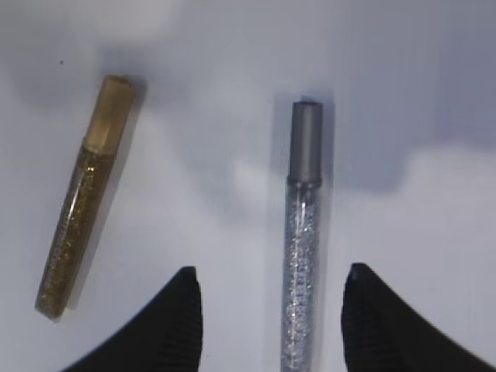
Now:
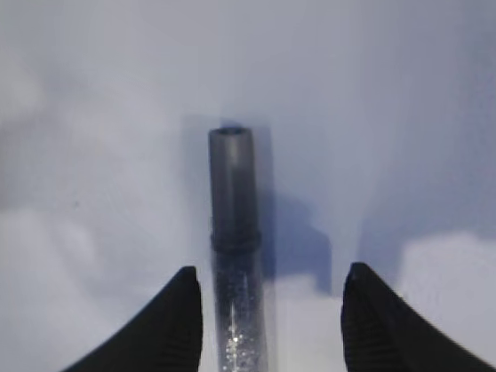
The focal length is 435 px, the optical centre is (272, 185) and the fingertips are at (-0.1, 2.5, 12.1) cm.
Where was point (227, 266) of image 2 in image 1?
[296, 198]
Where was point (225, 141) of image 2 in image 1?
[304, 110]
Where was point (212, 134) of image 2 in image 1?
[295, 104]
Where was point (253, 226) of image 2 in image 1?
[318, 171]
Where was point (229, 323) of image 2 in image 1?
[294, 237]
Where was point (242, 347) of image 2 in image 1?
[302, 257]
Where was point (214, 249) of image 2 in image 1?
[289, 185]
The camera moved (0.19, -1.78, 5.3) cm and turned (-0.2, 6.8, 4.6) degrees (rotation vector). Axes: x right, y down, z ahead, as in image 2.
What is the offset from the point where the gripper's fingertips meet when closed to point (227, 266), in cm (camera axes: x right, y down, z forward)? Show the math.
Same point in image 1: (296, 198)
Lens distortion: small
Without the rotation = (296, 198) rotated by (0.2, -6.8, -4.6) degrees = (245, 197)
Parallax in y = 197 − 266 = -69 px
Pixels from centre = 197 − 185 = 12 px
Depth = (focal length × move down − pixels from centre × move ahead) / parallax = (435 × (-1.78) − 12 × 5.3) / (-69) = (-774.3 − 63.6) / (-69) = -837.9 / (-69) = 12.1 cm
Right of the camera = (x − centre x) × depth / focal length = (227 − 272) × 12.1 / 435 = -1.3 cm
Down from the camera = (y − centre y) × depth / focal length = (266 − 185) × 12.1 / 435 = 2.3 cm
From the fingertips = (right, down, depth) − fingertips = (-1.3, 2.3, 12.1) − (-0.1, 2.5, 12.1) = (-1.2, -0.2, 0.0) cm
Between the fingers? yes
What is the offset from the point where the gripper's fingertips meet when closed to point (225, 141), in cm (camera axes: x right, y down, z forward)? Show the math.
Same point in image 1: (304, 110)
Lens distortion: small
Without the rotation = (304, 110) rotated by (0.2, -6.8, -4.6) degrees = (246, 108)
Parallax in y = 108 − 141 = -33 px
Pixels from centre = 108 − 185 = -77 px
Depth = (focal length × move down − pixels from centre × move ahead) / parallax = (435 × (-1.78) − (-77) × 5.3) / (-33) = (-774.3 − (-408.1)) / (-33) = -366.2 / (-33) = 11.1 cm
Right of the camera = (x − centre x) × depth / focal length = (225 − 272) × 11.1 / 435 = -1.2 cm
Down from the camera = (y − centre y) × depth / focal length = (141 − 185) × 11.1 / 435 = -1.1 cm
From the fingertips = (right, down, depth) − fingertips = (-1.2, -1.1, 11.1) − (-0.1, 2.5, 12.1) = (-1.1, -3.6, -1.0) cm
Between the fingers? no
